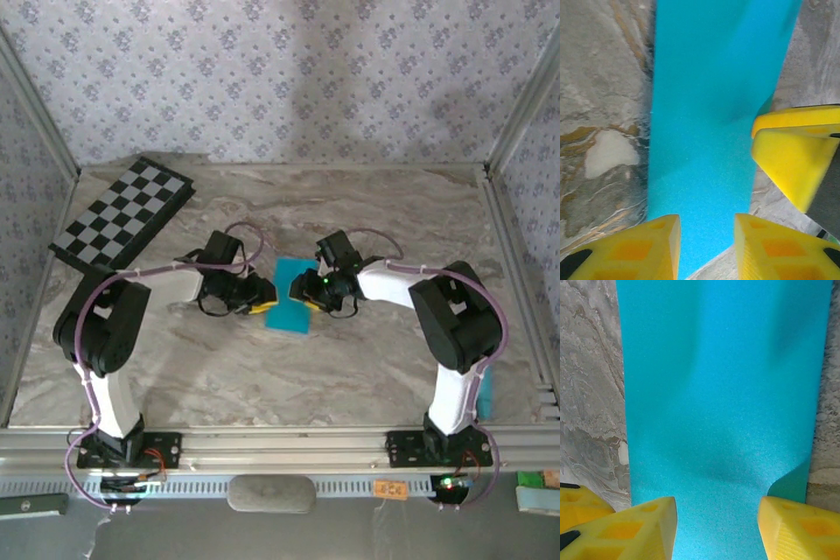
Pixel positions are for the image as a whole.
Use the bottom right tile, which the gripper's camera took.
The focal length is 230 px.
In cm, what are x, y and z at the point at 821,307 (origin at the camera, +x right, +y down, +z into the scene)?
(3.3, -3.1, 6.0)

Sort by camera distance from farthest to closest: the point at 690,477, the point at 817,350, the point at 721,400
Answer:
the point at 690,477, the point at 721,400, the point at 817,350

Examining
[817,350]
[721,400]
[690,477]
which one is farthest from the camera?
[690,477]

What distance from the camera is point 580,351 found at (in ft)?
0.503

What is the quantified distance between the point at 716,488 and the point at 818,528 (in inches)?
1.84

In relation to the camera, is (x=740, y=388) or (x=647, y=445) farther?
(x=647, y=445)

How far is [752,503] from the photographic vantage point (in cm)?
9.4

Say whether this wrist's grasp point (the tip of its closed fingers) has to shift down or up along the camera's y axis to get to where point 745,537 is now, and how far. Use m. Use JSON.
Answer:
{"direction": "down", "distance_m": 0.018}

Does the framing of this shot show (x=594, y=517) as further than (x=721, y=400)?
Yes

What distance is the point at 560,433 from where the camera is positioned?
217 mm

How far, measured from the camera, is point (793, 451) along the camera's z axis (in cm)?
7.6

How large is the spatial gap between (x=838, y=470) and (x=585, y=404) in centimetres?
16.3

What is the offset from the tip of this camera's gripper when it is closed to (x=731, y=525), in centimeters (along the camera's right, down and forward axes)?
(0.6, 1.4, 1.2)

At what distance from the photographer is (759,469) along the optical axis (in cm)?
8.7

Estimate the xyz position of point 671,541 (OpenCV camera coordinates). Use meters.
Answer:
(-0.011, 0.045, 0.085)

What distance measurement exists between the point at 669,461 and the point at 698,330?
0.067m

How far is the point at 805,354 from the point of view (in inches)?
2.59

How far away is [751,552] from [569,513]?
9.9cm

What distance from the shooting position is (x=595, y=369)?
14.7cm

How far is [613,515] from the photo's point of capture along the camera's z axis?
7.7cm

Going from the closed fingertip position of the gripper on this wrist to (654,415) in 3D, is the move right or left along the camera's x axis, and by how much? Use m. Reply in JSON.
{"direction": "left", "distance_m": 0.032}

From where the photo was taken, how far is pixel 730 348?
0.082 meters

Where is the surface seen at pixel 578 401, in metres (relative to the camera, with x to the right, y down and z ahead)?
(-0.089, -0.014, 0.175)

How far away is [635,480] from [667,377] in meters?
0.077

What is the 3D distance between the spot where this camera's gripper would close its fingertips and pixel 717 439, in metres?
0.027

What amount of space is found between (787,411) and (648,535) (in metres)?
0.056

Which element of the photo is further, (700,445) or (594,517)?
(594,517)
